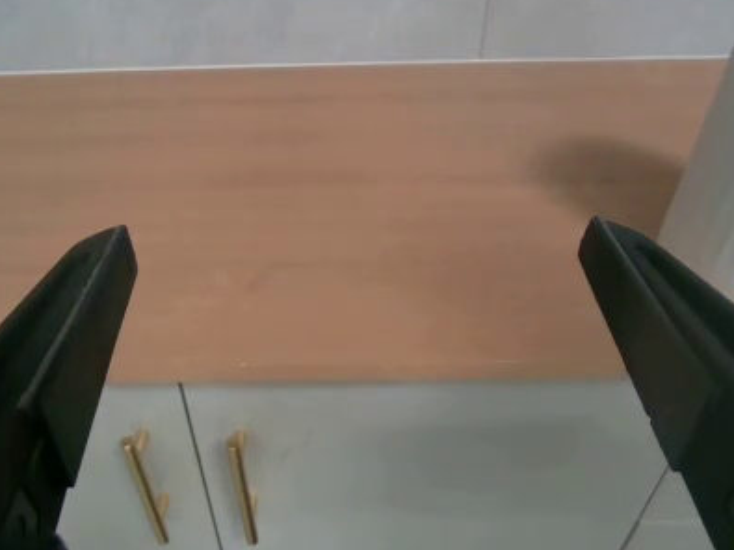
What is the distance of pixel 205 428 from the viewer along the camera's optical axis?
1.553ft

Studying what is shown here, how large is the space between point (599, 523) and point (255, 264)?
421 millimetres

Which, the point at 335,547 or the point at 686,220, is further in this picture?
the point at 335,547

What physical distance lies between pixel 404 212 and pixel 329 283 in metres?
0.125

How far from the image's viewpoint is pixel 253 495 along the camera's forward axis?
0.548 meters

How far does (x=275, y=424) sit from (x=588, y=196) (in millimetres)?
375

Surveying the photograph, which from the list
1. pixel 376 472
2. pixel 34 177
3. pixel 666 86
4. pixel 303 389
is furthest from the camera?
pixel 666 86

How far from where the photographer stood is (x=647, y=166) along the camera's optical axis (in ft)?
2.186

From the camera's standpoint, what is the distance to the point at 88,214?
0.573m

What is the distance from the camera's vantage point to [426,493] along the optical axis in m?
0.559

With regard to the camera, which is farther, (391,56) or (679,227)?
(391,56)

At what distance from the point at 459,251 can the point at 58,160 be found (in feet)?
1.503

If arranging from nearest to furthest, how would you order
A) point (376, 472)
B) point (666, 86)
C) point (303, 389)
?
point (303, 389) < point (376, 472) < point (666, 86)

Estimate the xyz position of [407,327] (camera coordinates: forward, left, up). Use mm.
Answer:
(460, -29, -40)

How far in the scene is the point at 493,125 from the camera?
743mm

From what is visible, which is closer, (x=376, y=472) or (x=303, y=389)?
(x=303, y=389)

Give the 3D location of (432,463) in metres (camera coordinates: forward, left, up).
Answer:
(0.523, -0.054, -0.160)

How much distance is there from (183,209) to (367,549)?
15.75 inches

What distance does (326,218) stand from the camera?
575mm

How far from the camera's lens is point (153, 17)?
0.842 m

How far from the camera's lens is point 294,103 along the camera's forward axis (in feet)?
2.603

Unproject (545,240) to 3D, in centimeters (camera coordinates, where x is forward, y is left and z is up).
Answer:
(55.5, -15.7, 3.1)

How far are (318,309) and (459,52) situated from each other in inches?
23.16
